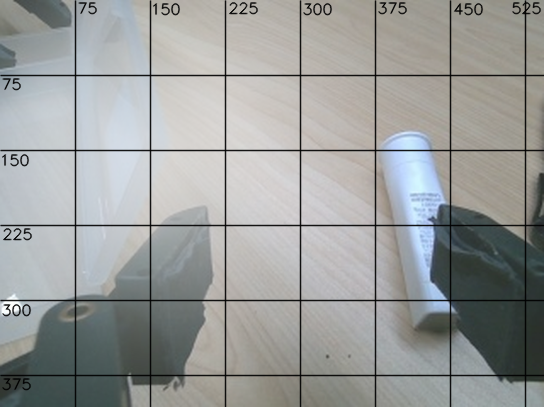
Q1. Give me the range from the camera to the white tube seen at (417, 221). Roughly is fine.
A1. about 6 inches

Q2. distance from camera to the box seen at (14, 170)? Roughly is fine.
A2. about 8 inches

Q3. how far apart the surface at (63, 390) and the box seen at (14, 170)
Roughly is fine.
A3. about 7 inches

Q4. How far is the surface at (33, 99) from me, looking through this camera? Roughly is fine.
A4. about 9 inches

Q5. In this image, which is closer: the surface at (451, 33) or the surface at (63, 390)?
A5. the surface at (63, 390)

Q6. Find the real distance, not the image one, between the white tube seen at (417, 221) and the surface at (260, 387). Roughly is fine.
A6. about 3 inches

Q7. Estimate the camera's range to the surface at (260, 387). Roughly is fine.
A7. about 5 inches

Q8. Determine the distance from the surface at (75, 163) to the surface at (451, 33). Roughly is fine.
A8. about 11 inches

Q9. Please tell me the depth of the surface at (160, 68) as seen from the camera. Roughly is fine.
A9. about 10 inches

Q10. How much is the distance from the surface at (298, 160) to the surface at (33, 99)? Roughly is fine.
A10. about 7 inches

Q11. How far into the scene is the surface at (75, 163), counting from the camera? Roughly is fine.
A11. about 8 inches

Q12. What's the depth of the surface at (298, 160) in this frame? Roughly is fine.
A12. about 8 inches

